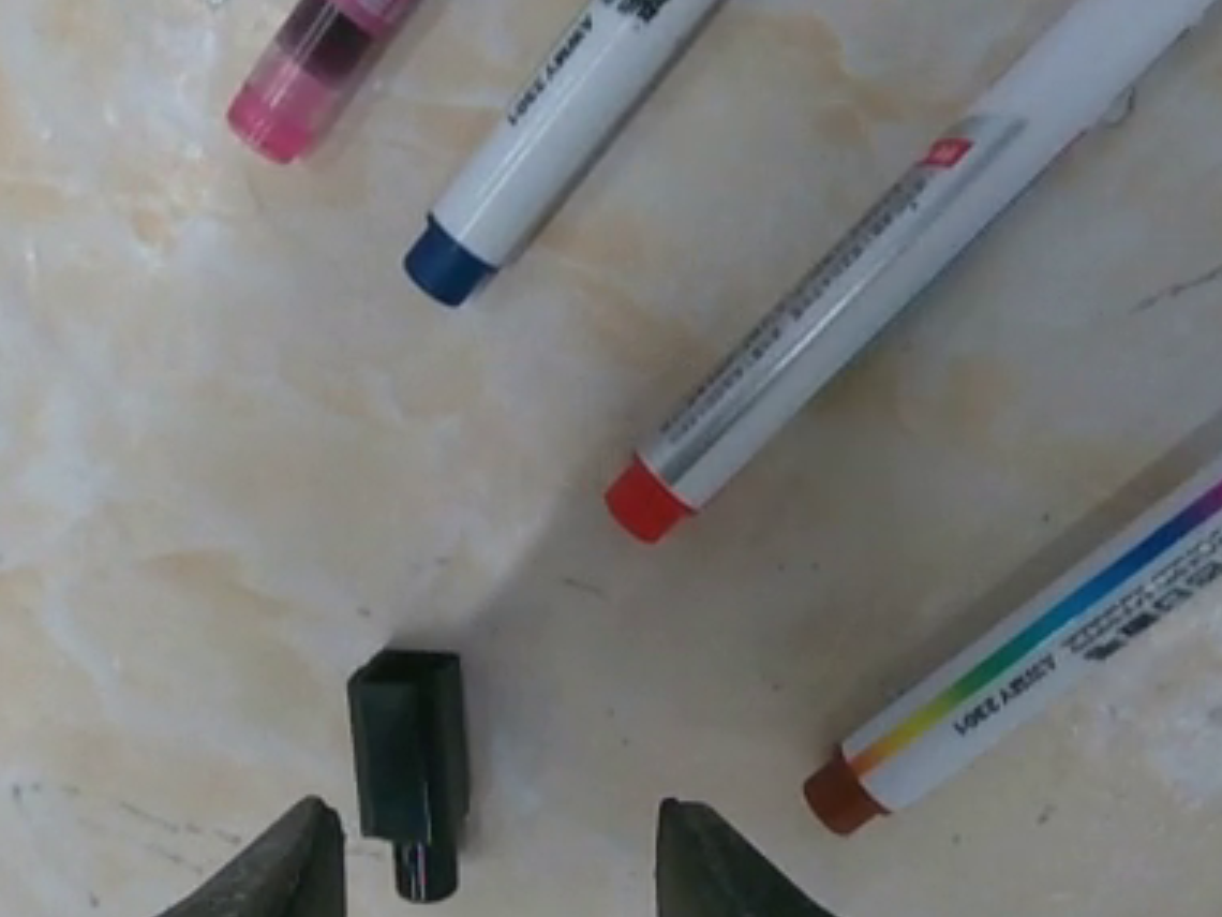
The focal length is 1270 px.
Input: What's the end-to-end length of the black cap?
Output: 3.5 cm
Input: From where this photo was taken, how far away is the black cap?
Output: 16.4 cm
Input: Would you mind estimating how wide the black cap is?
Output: 1.4 cm
